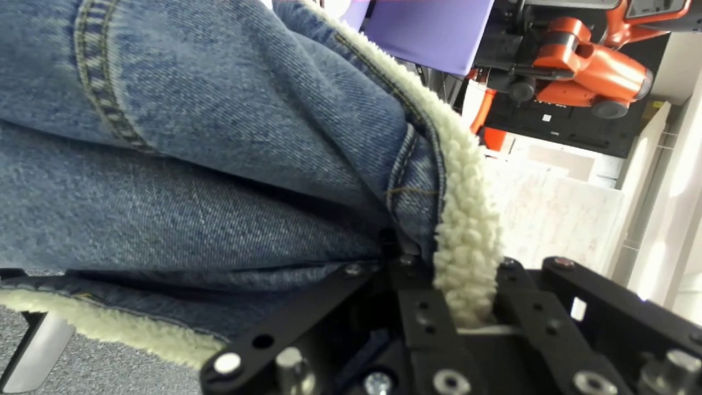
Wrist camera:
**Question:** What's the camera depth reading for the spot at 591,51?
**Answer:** about 1.47 m

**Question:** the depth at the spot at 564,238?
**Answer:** about 2.21 m

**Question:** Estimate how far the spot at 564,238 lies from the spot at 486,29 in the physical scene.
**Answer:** about 1.30 m

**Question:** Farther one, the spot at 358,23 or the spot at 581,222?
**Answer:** the spot at 581,222

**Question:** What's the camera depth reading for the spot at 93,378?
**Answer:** about 1.66 m

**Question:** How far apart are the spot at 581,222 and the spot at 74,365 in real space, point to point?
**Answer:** about 2.64 m

